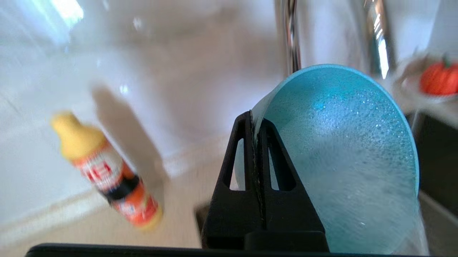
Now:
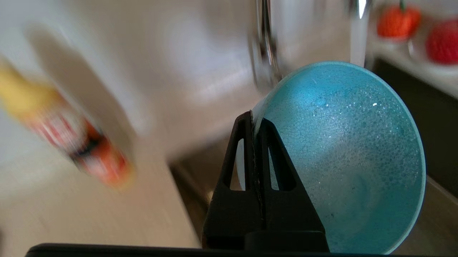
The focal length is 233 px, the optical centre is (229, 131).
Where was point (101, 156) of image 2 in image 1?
[132, 197]
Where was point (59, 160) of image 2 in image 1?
[98, 197]
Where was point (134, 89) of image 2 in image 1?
[171, 136]
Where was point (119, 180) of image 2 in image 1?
[146, 222]
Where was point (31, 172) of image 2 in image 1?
[74, 206]
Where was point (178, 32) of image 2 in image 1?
[214, 87]
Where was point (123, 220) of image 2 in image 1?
out of view
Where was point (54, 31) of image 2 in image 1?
[112, 87]
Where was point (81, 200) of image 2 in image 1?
[110, 239]
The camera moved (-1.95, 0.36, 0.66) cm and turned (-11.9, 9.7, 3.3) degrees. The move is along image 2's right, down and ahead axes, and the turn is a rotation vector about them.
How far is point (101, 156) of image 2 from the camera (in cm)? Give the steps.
Same point in image 1: (132, 197)
Lens distortion: small
Corrected for the turn = (132, 197) rotated by (11.9, -9.7, -3.3) degrees = (90, 157)
Shift in x = 90 − 101 = -11 px
Pixels from centre = 90 − 229 = -139 px
Depth = (focal length × move right − pixels from centre × move ahead) ÷ shift = (233 × (-1.95) − (-139) × 0.66) ÷ (-11) = (-454.35 − (-91.74)) ÷ (-11) = -362.61 ÷ (-11) = 33.0 cm
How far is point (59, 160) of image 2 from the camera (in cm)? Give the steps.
Same point in image 1: (98, 197)
Lens distortion: small
Corrected for the turn = (98, 197) rotated by (11.9, -9.7, -3.3) degrees = (50, 161)
Shift in x = 50 − 59 = -9 px, too small to triangulate
Depth by eye ≈ 42.2 cm
